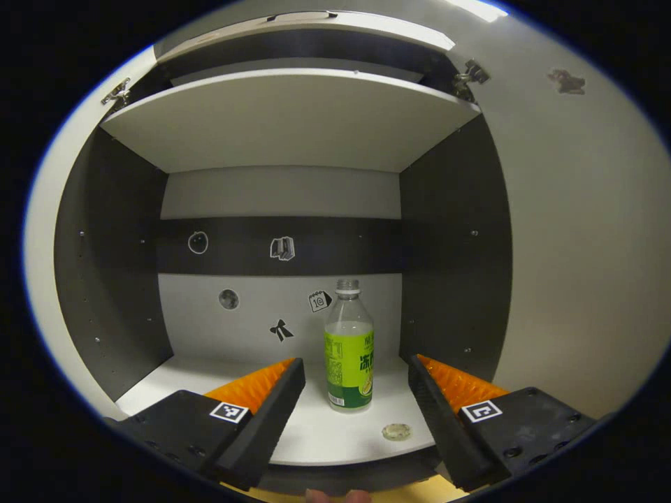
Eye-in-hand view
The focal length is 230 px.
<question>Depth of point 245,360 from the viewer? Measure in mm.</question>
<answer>Looks like 371 millimetres.</answer>
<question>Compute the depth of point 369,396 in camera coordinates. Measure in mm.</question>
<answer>It's 241 millimetres away.</answer>
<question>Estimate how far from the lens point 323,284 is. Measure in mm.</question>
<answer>Depth: 395 millimetres.</answer>
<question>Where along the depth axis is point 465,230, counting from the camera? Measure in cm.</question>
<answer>Roughly 23.2 centimetres from the viewpoint.</answer>
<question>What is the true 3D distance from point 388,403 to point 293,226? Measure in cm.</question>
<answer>About 36.8 centimetres.</answer>
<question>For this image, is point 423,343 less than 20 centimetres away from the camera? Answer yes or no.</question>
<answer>No</answer>
